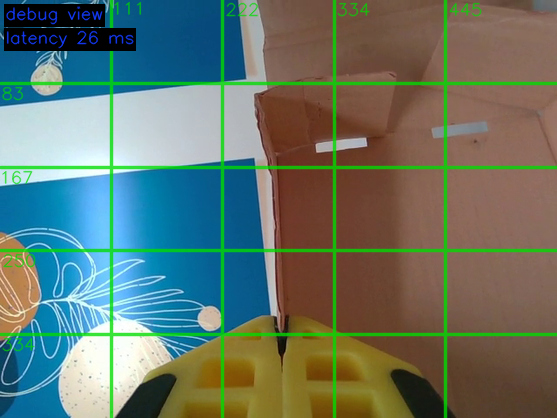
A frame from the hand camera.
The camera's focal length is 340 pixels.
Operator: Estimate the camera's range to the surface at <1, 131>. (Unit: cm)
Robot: 52.6
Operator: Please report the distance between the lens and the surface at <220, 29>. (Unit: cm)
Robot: 53.7
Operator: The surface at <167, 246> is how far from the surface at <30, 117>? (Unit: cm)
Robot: 29.8
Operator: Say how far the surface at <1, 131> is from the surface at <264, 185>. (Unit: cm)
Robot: 41.8
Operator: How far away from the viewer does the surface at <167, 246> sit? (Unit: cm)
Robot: 50.9
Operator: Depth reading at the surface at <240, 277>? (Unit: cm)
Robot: 50.2
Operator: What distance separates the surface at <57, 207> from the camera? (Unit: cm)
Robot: 51.6
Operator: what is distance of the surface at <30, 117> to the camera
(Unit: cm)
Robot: 52.8
